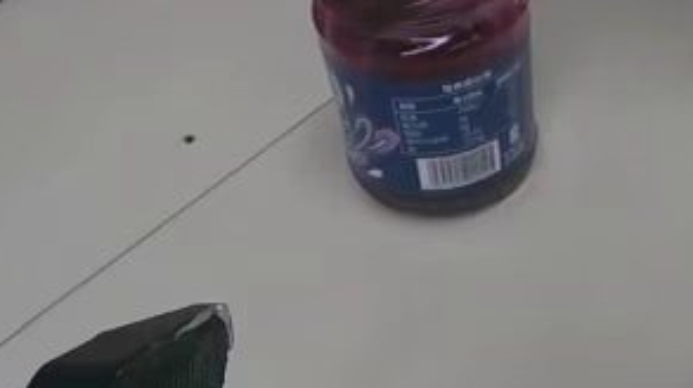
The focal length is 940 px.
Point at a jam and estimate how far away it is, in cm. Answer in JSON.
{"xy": [422, 31], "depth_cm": 22.8}
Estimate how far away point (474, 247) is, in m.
0.27
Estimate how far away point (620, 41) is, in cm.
32.0
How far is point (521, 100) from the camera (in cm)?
25.7
